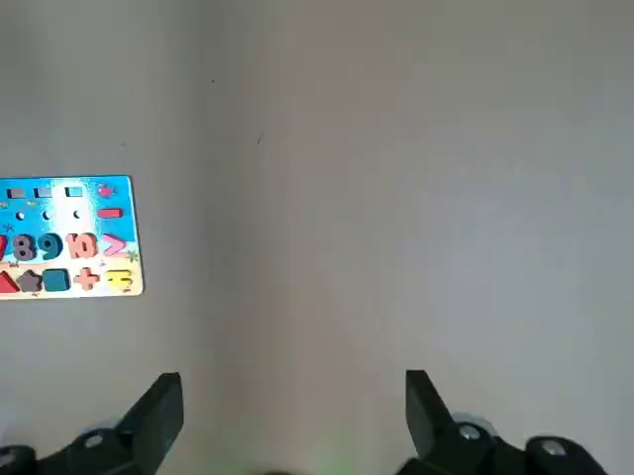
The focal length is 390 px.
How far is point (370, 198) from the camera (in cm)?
55.8
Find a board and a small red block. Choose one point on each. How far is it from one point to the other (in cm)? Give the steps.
Board: pixel (69, 239), depth: about 55.8 cm
Small red block: pixel (106, 213), depth: about 55.2 cm
Gap in the image plane: about 6.9 cm
Depth gap = 55.8 - 55.2 = 0.6 cm
Straight-line distance = sqrt(gap in the image plane^2 + depth gap^2) = sqrt(6.9^2 + 0.6^2) = 6.9 cm
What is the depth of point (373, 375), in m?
0.610
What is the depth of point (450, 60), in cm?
52.2
